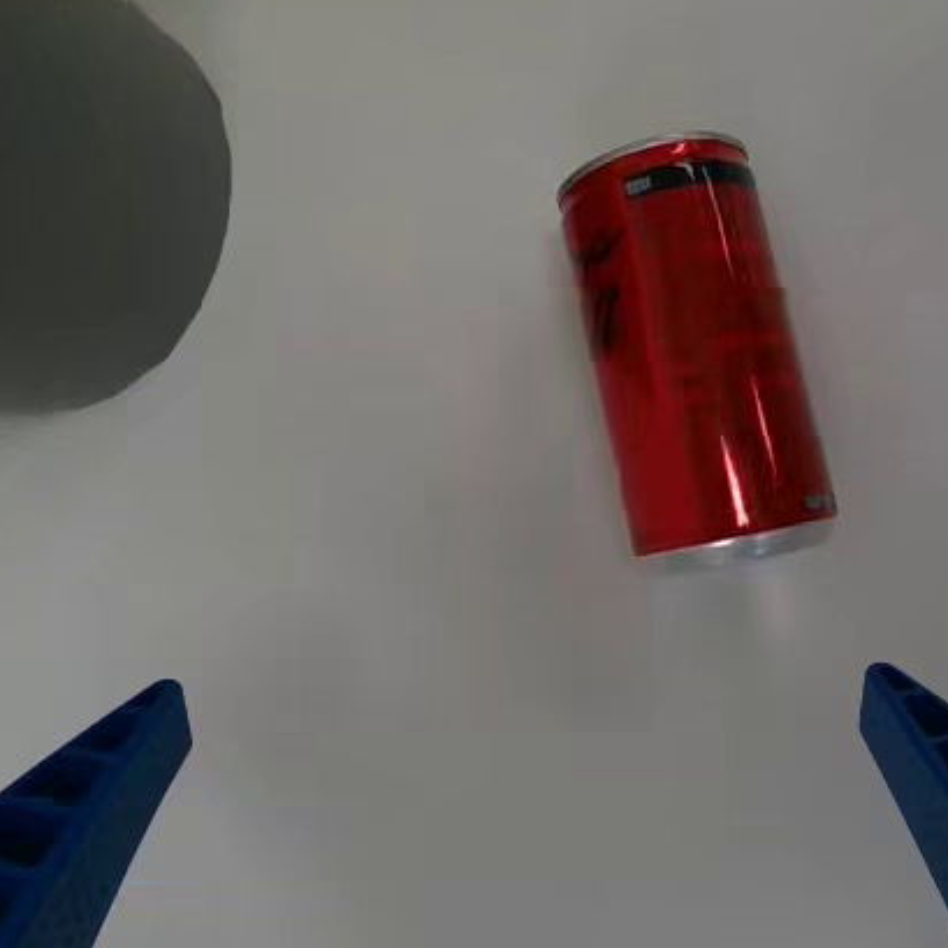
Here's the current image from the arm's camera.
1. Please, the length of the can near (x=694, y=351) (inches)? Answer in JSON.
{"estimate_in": 4.1}
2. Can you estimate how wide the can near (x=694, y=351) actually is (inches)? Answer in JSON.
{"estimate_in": 2.0}
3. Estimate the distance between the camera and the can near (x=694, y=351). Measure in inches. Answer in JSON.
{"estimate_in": 8.6}
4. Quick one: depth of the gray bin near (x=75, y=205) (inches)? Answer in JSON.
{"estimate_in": 10.1}
